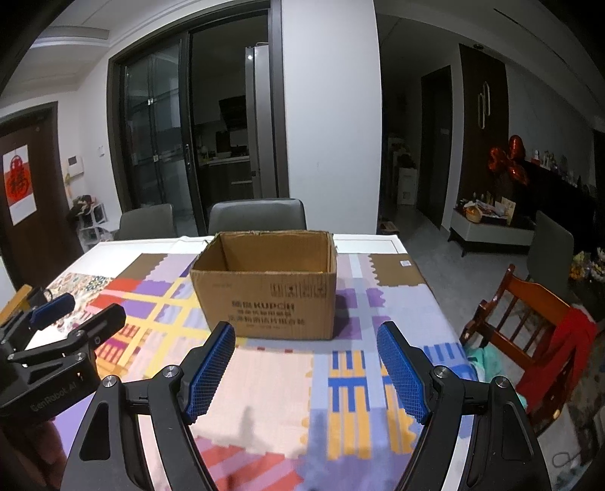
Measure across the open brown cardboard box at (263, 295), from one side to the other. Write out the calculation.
Actual size ≈ 20.6 cm
Opposite edges: (263, 231), (263, 338)
Size in the image = 338 − 231 = 107 px
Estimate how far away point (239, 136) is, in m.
3.319
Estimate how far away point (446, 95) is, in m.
1.866
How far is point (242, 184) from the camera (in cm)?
338.1
